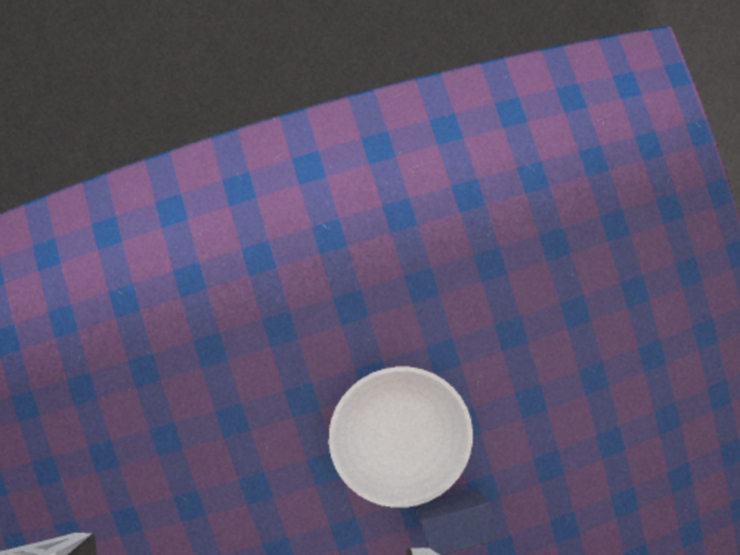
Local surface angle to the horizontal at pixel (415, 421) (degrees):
0
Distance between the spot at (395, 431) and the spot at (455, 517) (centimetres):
7.7
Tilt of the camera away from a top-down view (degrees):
4
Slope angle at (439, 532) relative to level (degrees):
0
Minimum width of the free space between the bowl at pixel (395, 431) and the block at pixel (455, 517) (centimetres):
0.7
